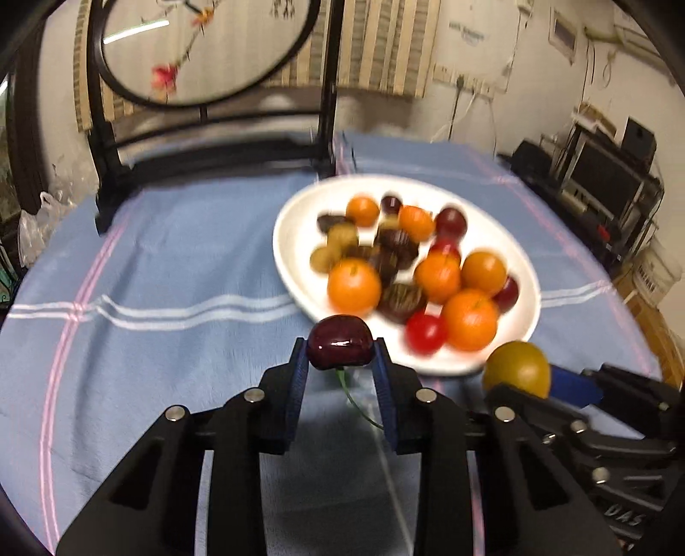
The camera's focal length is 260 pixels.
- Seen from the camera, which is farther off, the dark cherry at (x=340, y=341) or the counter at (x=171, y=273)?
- The counter.
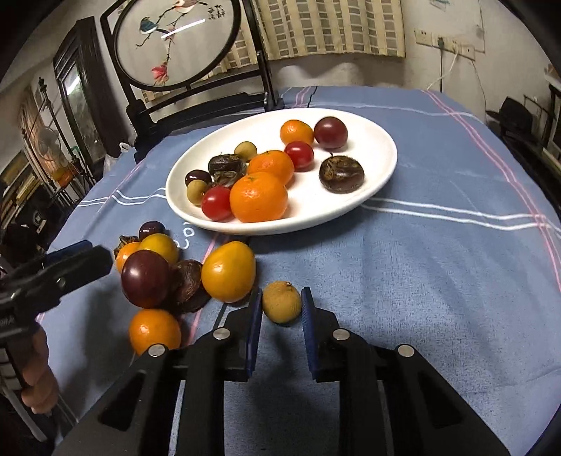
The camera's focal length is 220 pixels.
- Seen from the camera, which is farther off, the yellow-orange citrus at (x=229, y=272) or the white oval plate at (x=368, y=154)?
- The white oval plate.
